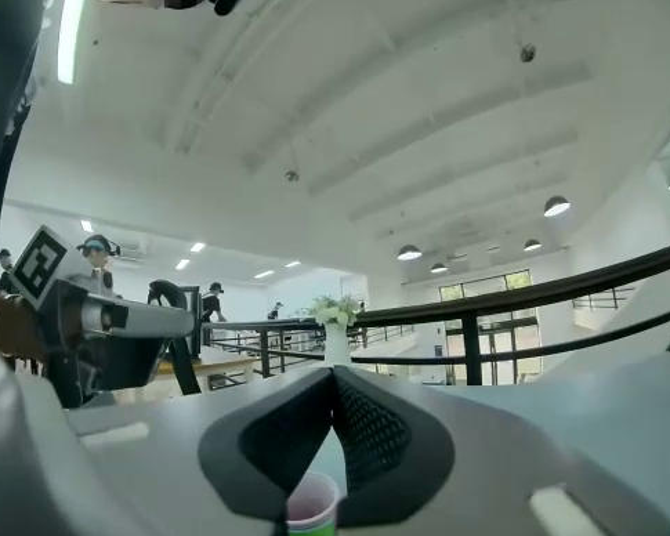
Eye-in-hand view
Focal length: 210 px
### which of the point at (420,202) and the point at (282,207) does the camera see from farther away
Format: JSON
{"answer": "point at (420,202)"}

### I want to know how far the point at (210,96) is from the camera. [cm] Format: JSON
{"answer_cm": 175}

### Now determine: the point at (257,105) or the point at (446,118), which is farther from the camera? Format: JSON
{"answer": "point at (446,118)"}

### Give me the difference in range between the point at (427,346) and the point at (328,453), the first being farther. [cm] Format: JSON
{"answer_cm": 662}

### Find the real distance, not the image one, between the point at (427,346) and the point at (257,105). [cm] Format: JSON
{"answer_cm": 810}

